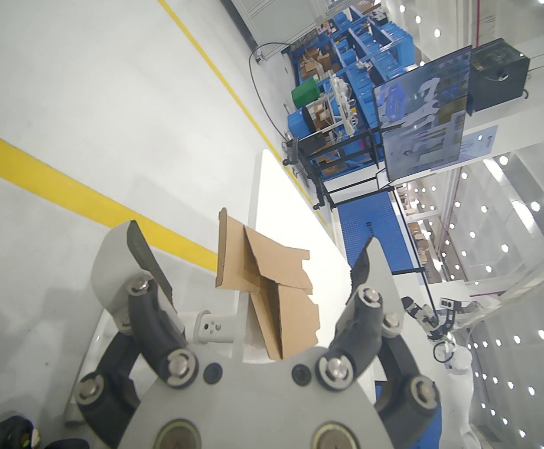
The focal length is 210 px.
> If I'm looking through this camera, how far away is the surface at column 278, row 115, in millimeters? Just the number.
2797
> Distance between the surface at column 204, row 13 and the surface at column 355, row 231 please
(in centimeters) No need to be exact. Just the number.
361
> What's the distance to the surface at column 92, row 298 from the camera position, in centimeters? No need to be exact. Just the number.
55
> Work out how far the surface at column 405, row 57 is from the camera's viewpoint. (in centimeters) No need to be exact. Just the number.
361
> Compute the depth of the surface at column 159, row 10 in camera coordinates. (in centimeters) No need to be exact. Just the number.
116
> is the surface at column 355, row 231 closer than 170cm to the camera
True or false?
false
